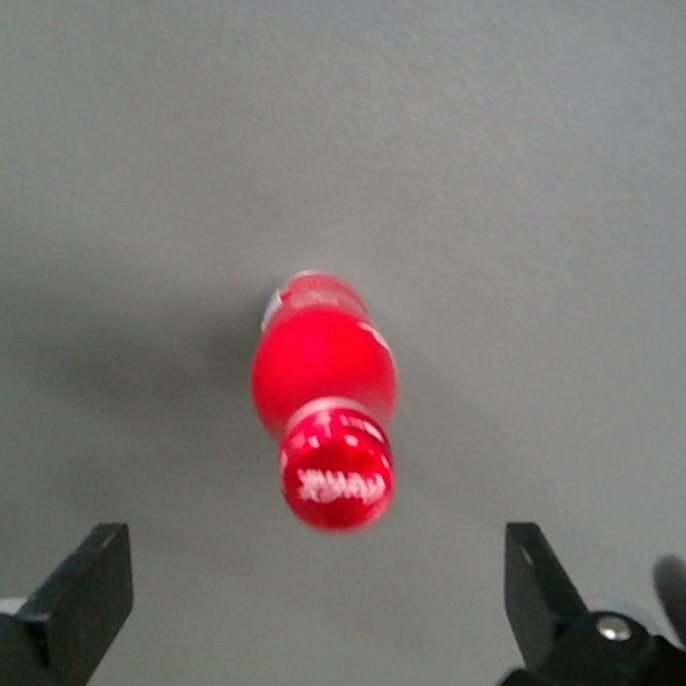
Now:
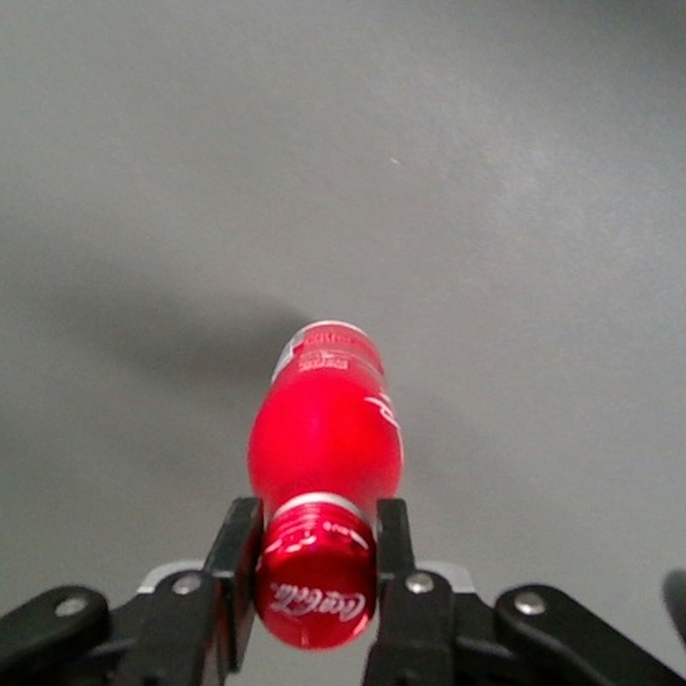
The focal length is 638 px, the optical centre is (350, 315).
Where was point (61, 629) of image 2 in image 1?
on the gripper
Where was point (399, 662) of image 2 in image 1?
on the gripper
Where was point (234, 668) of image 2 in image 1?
on the gripper
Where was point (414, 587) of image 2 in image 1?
on the gripper
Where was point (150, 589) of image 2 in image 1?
on the gripper
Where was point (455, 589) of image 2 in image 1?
on the gripper
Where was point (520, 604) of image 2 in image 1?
on the gripper
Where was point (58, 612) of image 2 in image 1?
on the gripper
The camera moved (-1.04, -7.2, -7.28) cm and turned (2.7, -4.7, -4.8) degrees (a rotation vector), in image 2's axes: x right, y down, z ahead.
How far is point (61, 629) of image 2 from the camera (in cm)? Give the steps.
In image 1: it moves with the camera, so can't triangulate
Estimated depth ≈ 9.7 cm
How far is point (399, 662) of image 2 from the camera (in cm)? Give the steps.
In image 1: it moves with the camera, so can't triangulate
Estimated depth ≈ 8.2 cm
